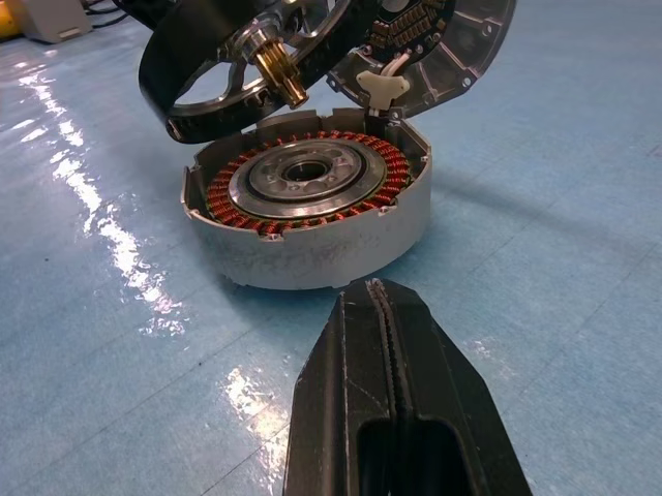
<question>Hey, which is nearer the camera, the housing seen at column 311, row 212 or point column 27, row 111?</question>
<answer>The housing seen at column 311, row 212</answer>
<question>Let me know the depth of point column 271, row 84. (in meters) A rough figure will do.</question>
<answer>0.13 meters</answer>
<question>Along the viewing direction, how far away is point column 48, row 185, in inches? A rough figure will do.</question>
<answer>10 inches</answer>
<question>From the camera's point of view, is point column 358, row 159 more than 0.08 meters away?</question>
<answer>Yes</answer>
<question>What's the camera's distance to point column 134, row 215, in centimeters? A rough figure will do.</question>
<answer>21 centimeters</answer>
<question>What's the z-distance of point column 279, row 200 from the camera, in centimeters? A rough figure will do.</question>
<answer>15 centimeters</answer>
